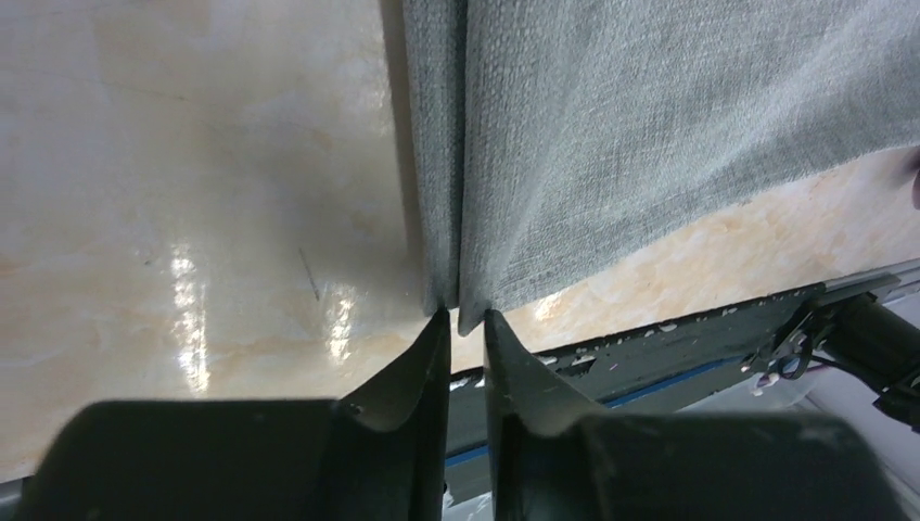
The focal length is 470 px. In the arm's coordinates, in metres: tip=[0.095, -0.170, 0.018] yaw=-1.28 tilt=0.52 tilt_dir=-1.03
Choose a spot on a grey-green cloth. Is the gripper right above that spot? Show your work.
Grey-green cloth: pixel (627, 113)
Going straight down, the gripper lands at: (467, 321)
Error right in the picture ≈ 0.054 m
Error up in the picture ≈ 0.056 m
Picture right, in the arm's axes = (cos(yaw), sin(yaw)) = (cos(-1.28), sin(-1.28)) = (0.287, -0.958)
Picture up, in the arm's axes = (-sin(yaw), cos(yaw)) = (0.958, 0.287)
Move = error right * picture right + error up * picture up = 0.054 * (0.287, -0.958) + 0.056 * (0.958, 0.287) = (0.069, -0.036) m
Goal = tip + move = (0.095, -0.170) + (0.069, -0.036) = (0.164, -0.206) m
Length of the move = sqrt(0.069^2 + (-0.036)^2) = 0.078 m
Lined up (within 0.02 m)? 0.078 >= 0.02, so no
